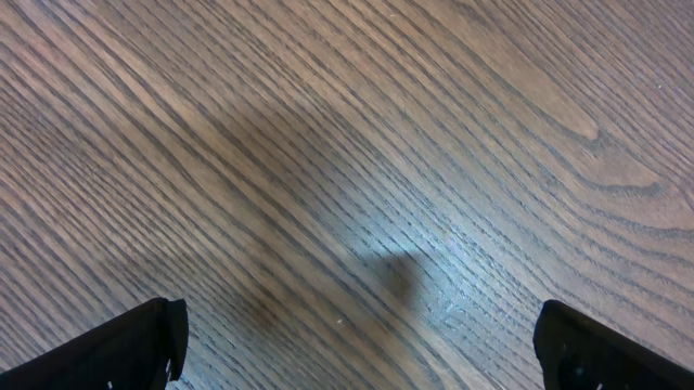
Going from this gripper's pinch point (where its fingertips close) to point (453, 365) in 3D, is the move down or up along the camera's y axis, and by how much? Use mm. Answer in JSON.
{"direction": "down", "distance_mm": 38}

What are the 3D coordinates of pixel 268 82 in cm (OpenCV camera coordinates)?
(-3.5, -4.9, 15.2)

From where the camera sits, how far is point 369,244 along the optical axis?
149 millimetres

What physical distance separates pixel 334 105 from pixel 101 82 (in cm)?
9.7

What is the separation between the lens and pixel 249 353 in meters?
0.139

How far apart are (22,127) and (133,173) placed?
1.84 inches

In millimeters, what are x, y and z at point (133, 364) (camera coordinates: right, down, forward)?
(-48, 38, 77)

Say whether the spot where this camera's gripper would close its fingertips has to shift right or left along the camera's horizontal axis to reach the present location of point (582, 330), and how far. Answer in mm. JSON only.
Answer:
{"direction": "right", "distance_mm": 51}

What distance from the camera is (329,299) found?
145 mm

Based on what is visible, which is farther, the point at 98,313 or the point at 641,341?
the point at 641,341

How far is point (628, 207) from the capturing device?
0.542ft

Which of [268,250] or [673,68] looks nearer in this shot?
[268,250]

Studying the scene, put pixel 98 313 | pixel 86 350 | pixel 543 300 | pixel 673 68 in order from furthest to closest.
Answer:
pixel 673 68
pixel 543 300
pixel 98 313
pixel 86 350

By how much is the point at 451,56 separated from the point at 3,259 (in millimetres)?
202

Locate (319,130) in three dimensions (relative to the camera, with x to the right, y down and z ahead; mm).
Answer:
(-13, -28, 152)

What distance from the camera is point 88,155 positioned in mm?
140

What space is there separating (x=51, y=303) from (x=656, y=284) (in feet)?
0.849

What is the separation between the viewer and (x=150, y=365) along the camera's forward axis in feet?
0.273

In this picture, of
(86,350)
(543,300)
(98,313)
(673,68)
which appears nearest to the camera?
(86,350)

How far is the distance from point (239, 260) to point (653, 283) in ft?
0.617

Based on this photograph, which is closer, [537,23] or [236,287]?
[236,287]

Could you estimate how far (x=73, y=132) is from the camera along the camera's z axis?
14.0 cm

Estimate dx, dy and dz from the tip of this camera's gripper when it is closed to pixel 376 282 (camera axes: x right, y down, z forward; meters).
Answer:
(0.013, 0.002, 0.052)

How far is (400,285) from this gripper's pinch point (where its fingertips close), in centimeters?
5.8

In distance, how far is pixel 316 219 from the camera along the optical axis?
148 millimetres

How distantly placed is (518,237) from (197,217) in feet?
0.455

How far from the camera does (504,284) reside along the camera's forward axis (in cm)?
15.4
